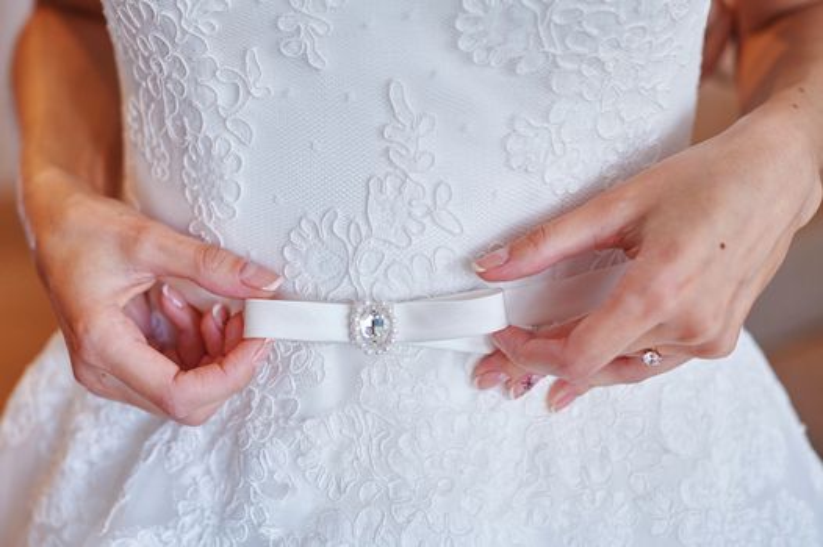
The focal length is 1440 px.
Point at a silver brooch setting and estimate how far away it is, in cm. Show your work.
Location: (373, 327)
Endpoints: (365, 302), (380, 352)
Span in the image = sqrt((380 - 365)**2 + (352 - 302)**2) = 52 px
Actual span ~ 2.2 cm
Distance = focal length * actual span / span in the image = 1440 * 2.2 / 52 = 60.9 cm
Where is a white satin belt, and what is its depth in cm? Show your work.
Location: (442, 313)
Endpoints: (244, 332), (604, 297)
Span in the image = sqrt((604 - 244)**2 + (332 - 297)**2) = 362 px
Actual span ~ 15.4 cm
Distance = focal length * actual span / span in the image = 1440 * 15.4 / 362 = 61.3 cm
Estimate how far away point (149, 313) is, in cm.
68.7
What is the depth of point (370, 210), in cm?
60.4
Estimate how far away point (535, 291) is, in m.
0.622
